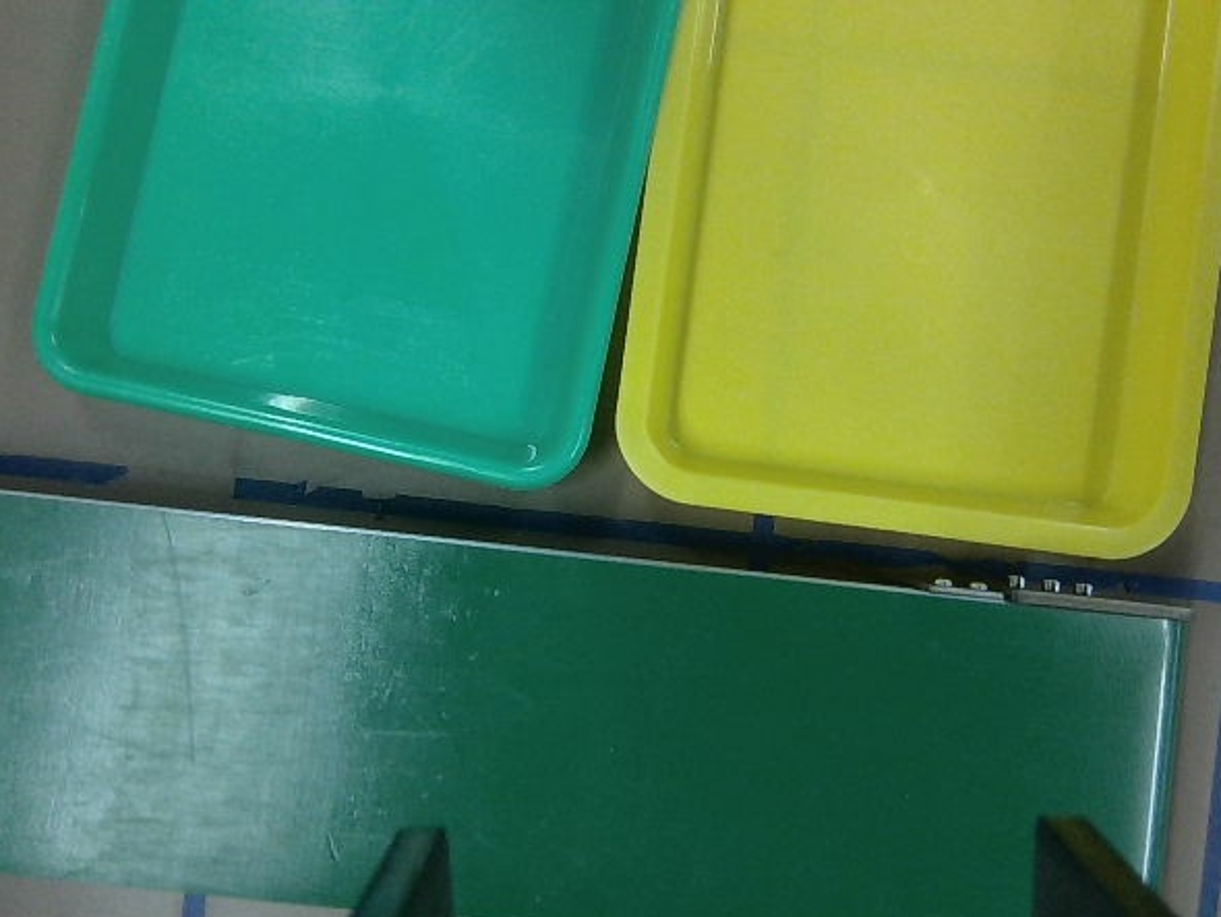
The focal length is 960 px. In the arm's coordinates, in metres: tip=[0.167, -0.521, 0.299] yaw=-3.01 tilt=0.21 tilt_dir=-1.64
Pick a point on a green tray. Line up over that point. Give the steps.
Green tray: pixel (344, 222)
Spot straight below the gripper: (674, 692)
Error right in the picture ≈ -0.146 m
Error up in the picture ≈ 0.213 m
Picture right, in the arm's axes = (cos(yaw), sin(yaw)) = (cos(-3.01), sin(-3.01)) = (-0.991, -0.131)
Picture up, in the arm's axes = (-sin(yaw), cos(yaw)) = (0.131, -0.991)
Move = error right × picture right + error up × picture up = -0.146 × (-0.991, -0.131) + 0.213 × (0.131, -0.991) = (0.173, -0.192) m
Target = tip + move = (0.167, -0.521) + (0.173, -0.192) = (0.340, -0.713) m
Length of the move = √(0.173² + (-0.192)²) = 0.258 m
Already lined up (within 0.02 m)? 0.258 ≥ 0.02, so no
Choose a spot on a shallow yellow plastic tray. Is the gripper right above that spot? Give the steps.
Shallow yellow plastic tray: pixel (934, 218)
Spot straight below the gripper: (674, 692)
Error right in the picture ≈ 0.130 m
Error up in the picture ≈ 0.214 m
Picture right, in the arm's axes = (cos(yaw), sin(yaw)) = (cos(-3.01), sin(-3.01)) = (-0.991, -0.131)
Picture up, in the arm's axes = (-sin(yaw), cos(yaw)) = (0.131, -0.991)
Move = error right × picture right + error up × picture up = 0.130 × (-0.991, -0.131) + 0.214 × (0.131, -0.991) = (-0.101, -0.229) m
Target = tip + move = (0.167, -0.521) + (-0.101, -0.229) = (0.066, -0.750) m
Length of the move = √((-0.101)² + (-0.229)²) = 0.250 m
Lined up (within 0.02 m)? 0.250 ≥ 0.02, so no
